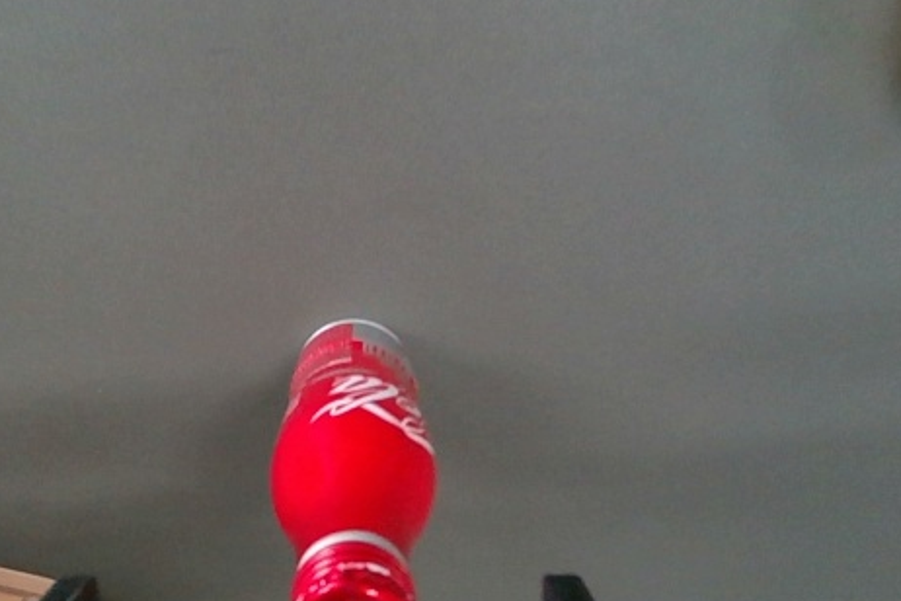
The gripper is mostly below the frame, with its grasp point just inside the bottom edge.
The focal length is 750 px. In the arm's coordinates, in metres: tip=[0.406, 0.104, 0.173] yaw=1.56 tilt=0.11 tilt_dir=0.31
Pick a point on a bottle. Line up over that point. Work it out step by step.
Bottle: pixel (353, 457)
Where the gripper would land: (314, 552)
Gap right in the picture ~ 0.010 m
Gap up in the picture ~ 0.009 m
Picture right, in the arm's axes = (cos(yaw), sin(yaw)) = (cos(1.56), sin(1.56)) = (0.011, 1.000)
Picture up, in the arm's axes = (-sin(yaw), cos(yaw)) = (-1.000, 0.011)
Move = gap right * picture right + gap up * picture up = 0.010 * (0.011, 1.000) + 0.009 * (-1.000, 0.011) = (-0.009, 0.010) m
New position = tip + move = (0.406, 0.104) + (-0.009, 0.010) = (0.397, 0.114) m
Distance to move = sqrt((-0.009)**2 + 0.010**2) = 0.013 m
Lined up before the move (within 0.02 m)? 0.013 < 0.02, so yes
